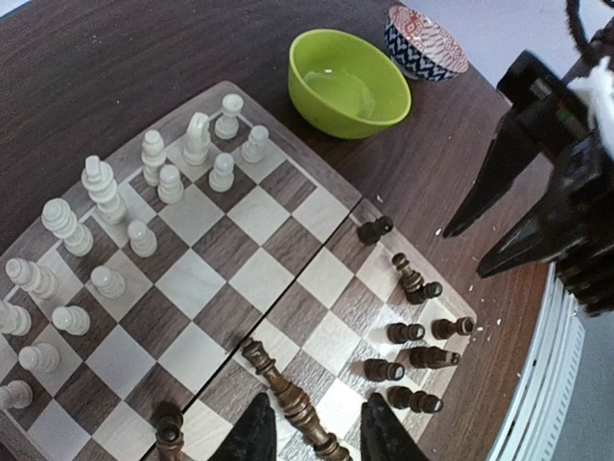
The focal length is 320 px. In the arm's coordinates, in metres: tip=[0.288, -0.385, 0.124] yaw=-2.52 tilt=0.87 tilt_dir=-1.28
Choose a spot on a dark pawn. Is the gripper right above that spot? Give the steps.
Dark pawn: at (371, 230)
Spot straight below the gripper: (266, 387)
Error right in the image ≈ 0.066 m
Error up in the image ≈ 0.100 m
Image right, in the arm's axes = (cos(yaw), sin(yaw)) = (cos(-2.52), sin(-2.52)) = (-0.813, -0.582)
Image up, in the arm's axes = (-sin(yaw), cos(yaw)) = (0.582, -0.813)
Move = error right × image right + error up × image up = 0.066 × (-0.813, -0.582) + 0.100 × (0.582, -0.813) = (0.005, -0.120) m
Goal = tip + move = (0.288, -0.385) + (0.005, -0.120) = (0.293, -0.505) m
Length of the move = √(0.005² + (-0.120)²) = 0.120 m
Lined up (within 0.02 m)? 0.120 ≥ 0.02, so no
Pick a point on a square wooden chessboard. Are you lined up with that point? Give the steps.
Square wooden chessboard: at (263, 259)
Spot straight below the gripper: (266, 387)
Error right in the image ≈ -0.004 m
Error up in the image ≈ 0.075 m
Image right, in the arm's axes = (cos(yaw), sin(yaw)) = (cos(-2.52), sin(-2.52)) = (-0.813, -0.582)
Image up, in the arm's axes = (-sin(yaw), cos(yaw)) = (0.582, -0.813)
Move = error right × image right + error up × image up = -0.004 × (-0.813, -0.582) + 0.075 × (0.582, -0.813) = (0.047, -0.059) m
Goal = tip + move = (0.288, -0.385) + (0.047, -0.059) = (0.335, -0.444) m
Length of the move = √(0.047² + (-0.059)²) = 0.075 m
Lined up (within 0.02 m)? 0.075 ≥ 0.02, so no
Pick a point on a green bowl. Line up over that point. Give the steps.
Green bowl: at (348, 90)
Spot straight below the gripper: (266, 387)
Error right in the image ≈ 0.065 m
Error up in the image ≈ 0.254 m
Image right, in the arm's axes = (cos(yaw), sin(yaw)) = (cos(-2.52), sin(-2.52)) = (-0.813, -0.582)
Image up, in the arm's axes = (-sin(yaw), cos(yaw)) = (0.582, -0.813)
Move = error right × image right + error up × image up = 0.065 × (-0.813, -0.582) + 0.254 × (0.582, -0.813) = (0.095, -0.244) m
Goal = tip + move = (0.288, -0.385) + (0.095, -0.244) = (0.383, -0.629) m
Length of the move = √(0.095² + (-0.244)²) = 0.262 m
Lined up before the move (within 0.02 m)? 0.262 ≥ 0.02, so no
